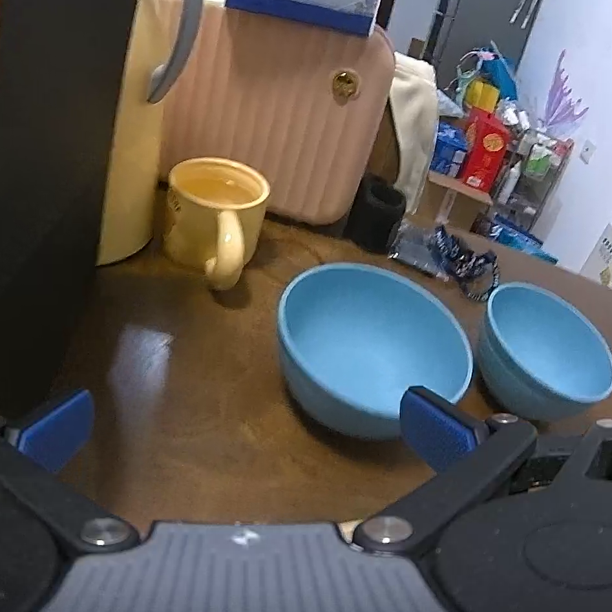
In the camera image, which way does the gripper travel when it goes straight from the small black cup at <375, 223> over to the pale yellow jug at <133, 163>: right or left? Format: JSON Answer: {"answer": "left"}
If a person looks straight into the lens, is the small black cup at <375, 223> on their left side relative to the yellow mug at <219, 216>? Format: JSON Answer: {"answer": "yes"}
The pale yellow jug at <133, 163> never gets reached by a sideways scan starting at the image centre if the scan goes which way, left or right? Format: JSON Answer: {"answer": "right"}
